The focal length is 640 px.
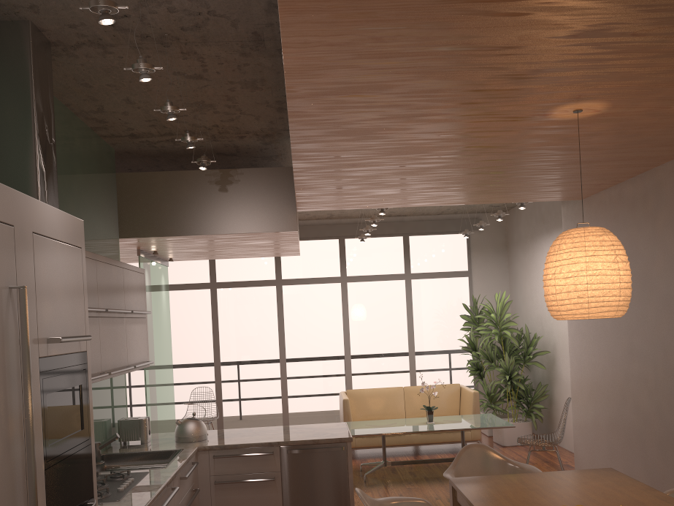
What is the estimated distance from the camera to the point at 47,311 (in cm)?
224

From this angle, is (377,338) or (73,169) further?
(377,338)

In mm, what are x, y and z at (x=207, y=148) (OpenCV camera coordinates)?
(-1148, -923, 5865)

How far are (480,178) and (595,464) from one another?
292 cm

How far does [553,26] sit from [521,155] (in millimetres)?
1873

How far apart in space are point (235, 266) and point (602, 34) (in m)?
8.17

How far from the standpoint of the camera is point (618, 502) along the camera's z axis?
3176mm

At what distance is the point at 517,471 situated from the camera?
4455mm

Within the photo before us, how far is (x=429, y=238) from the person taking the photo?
33.8 ft

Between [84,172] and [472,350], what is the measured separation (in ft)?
20.4

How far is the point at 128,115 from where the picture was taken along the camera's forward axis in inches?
193

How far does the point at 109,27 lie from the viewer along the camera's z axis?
11.5 ft

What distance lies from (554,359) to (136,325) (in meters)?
5.85

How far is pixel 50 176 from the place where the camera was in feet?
11.4

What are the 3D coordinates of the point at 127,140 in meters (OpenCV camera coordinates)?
(-1.75, -0.93, 5.53)

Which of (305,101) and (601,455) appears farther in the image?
(601,455)

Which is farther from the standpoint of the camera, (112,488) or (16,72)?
(112,488)

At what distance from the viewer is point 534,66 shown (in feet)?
8.78

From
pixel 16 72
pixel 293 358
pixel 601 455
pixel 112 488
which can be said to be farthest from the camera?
pixel 293 358

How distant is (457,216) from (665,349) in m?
5.98

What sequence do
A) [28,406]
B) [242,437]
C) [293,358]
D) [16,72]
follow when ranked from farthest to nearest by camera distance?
1. [293,358]
2. [242,437]
3. [16,72]
4. [28,406]

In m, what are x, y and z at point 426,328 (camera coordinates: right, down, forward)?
(1.41, 1.20, 10.14)

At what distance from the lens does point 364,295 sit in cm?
1016
